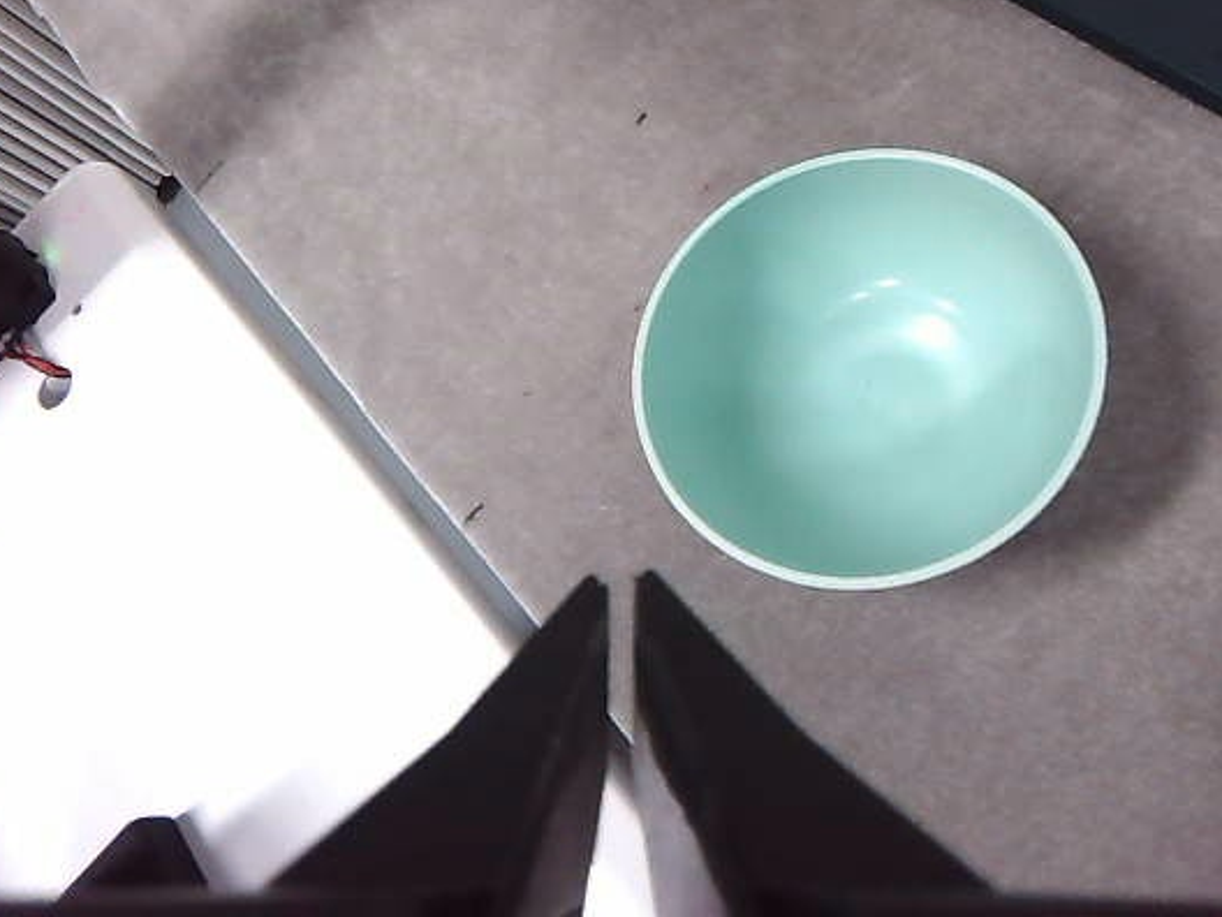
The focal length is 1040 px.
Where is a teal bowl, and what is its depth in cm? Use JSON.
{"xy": [871, 350], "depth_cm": 31.9}
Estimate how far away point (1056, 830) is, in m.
0.264
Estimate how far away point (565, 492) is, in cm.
35.1
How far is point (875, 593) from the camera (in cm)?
30.3
